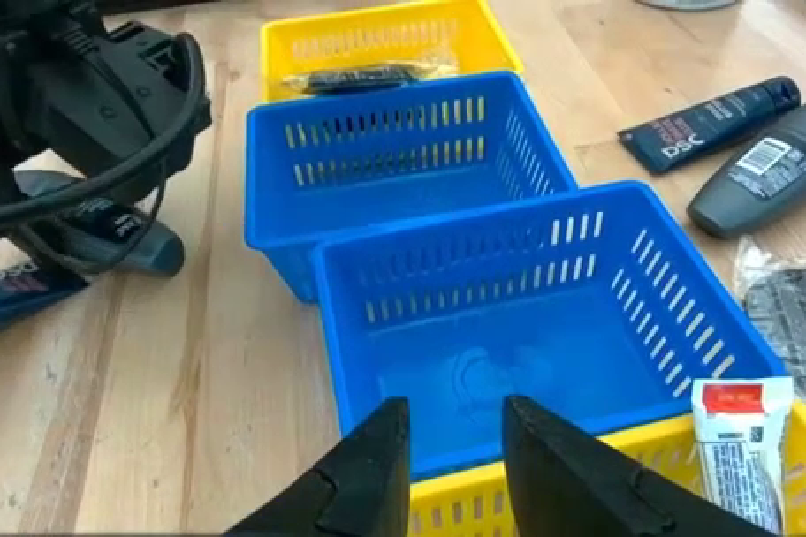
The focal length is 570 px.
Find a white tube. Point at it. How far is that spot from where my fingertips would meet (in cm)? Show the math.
Where the fingertips would meet: at (454, 418), depth ≈ 10.9 cm
White tube: at (741, 449), depth ≈ 17.3 cm
Forward = object depth − fingertip depth = 17.3 − 10.9 = 6.4 cm
Right of the fingertips ≈ 9.4 cm
Down from the fingertips ≈ 2.1 cm
Straight-line distance = √(forward² + right² + down²) = √(6.4² + 9.4² + 2.1²) = 11.6 cm
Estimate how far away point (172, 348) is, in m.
0.289
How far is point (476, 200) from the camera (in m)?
0.340
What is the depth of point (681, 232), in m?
0.233
